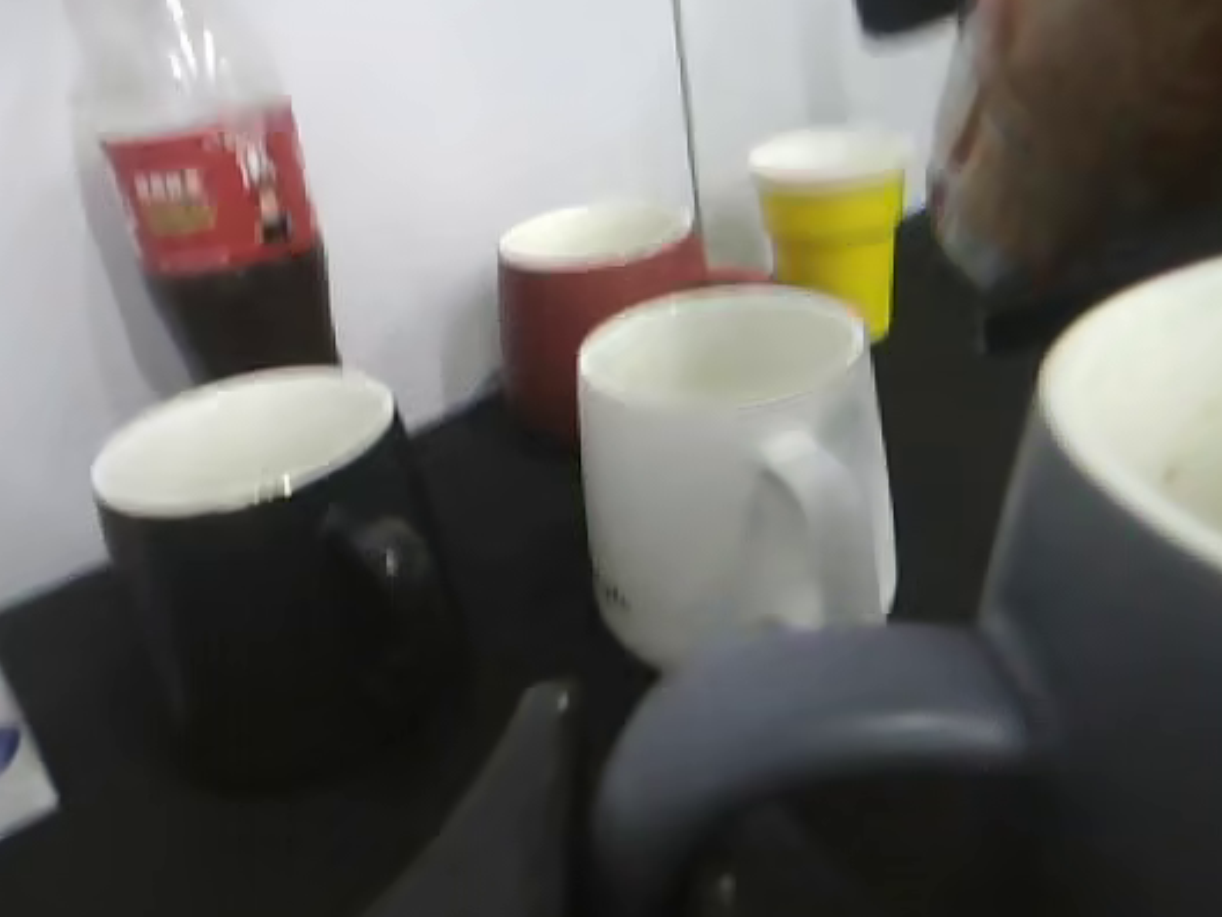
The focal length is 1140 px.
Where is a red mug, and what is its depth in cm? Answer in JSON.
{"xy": [589, 295], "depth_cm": 42.4}
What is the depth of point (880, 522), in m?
0.317
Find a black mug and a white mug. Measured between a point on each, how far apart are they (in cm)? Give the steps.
Black mug: at (276, 549), depth ≈ 27.7 cm
White mug: at (739, 480), depth ≈ 28.6 cm
Offset in the image plane ≈ 11.5 cm
Depth offset = 28.6 − 27.7 = 0.9 cm
Straight-line distance = √(offset in the image plane² + depth offset²) = √(11.5² + 0.9²) = 11.5 cm
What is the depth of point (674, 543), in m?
0.299
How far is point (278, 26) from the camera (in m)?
0.427
